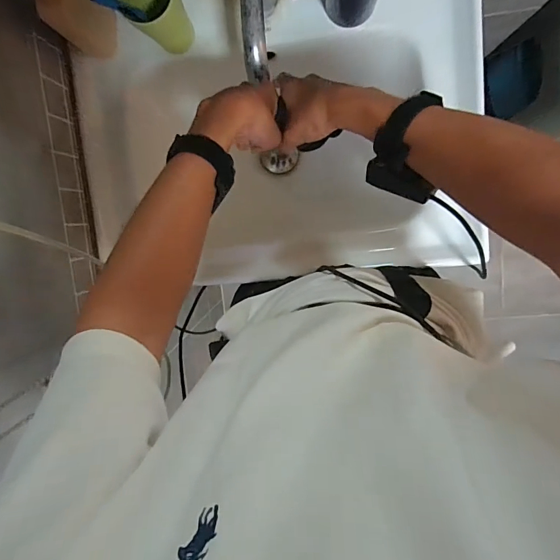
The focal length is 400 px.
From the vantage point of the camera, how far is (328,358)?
0.29 metres

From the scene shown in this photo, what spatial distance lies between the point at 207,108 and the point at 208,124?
0.079ft

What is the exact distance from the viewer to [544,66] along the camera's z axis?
3.085 ft

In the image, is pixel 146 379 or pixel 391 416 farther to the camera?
pixel 146 379

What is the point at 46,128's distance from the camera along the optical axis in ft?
1.69

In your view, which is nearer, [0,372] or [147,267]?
[147,267]

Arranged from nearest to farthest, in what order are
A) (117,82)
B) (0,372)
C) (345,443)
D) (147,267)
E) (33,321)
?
(345,443)
(147,267)
(0,372)
(33,321)
(117,82)

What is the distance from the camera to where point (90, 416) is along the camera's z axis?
23.8cm

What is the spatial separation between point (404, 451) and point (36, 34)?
64.4 centimetres

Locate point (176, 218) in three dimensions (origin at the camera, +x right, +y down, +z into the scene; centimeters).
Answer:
(-8.5, -5.1, 32.2)

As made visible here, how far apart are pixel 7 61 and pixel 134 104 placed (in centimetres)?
17.8

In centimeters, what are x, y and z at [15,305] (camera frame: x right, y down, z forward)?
(-28.7, 2.7, 42.1)

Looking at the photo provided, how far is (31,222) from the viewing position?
45.6 cm

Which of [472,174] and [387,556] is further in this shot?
[472,174]

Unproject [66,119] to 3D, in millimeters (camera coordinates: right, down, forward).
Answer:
(-313, -236, 562)

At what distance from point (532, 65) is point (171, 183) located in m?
1.11

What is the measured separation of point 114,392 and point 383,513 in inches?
6.66

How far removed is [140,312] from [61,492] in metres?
0.12

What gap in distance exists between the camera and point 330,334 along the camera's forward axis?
1.039 feet

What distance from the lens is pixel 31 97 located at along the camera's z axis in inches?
19.10

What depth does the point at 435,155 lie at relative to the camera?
0.32 meters

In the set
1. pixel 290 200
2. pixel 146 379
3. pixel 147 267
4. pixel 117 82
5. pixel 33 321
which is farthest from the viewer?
pixel 290 200

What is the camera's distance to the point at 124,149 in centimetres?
60.4
